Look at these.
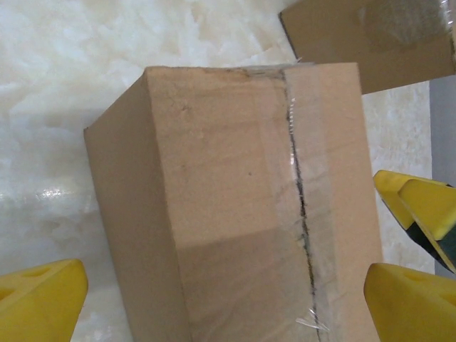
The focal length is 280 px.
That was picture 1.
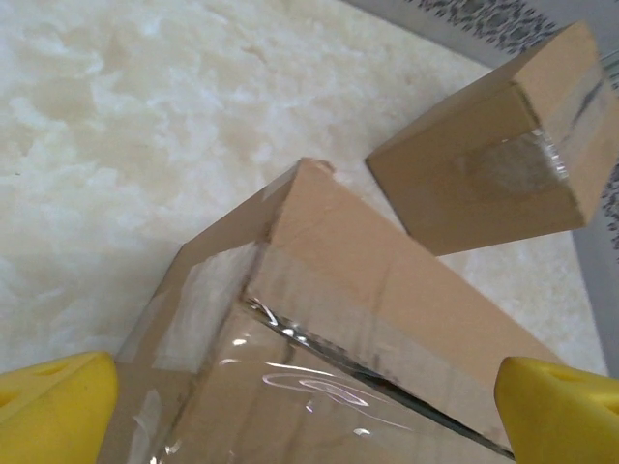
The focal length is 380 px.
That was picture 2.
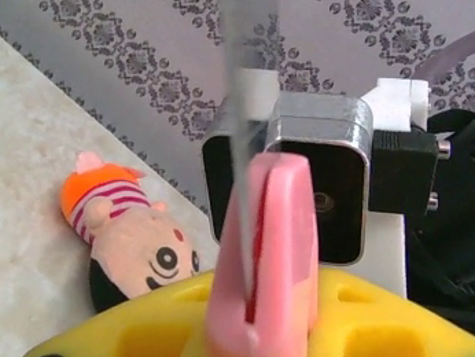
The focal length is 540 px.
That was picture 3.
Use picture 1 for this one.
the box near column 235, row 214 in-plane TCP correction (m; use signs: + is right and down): [0.004, -0.004]
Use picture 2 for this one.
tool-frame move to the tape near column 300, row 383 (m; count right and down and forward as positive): [-0.002, 0.033, 0.027]
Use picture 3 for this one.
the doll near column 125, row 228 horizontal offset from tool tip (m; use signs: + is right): -0.128
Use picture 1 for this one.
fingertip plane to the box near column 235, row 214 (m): 0.030
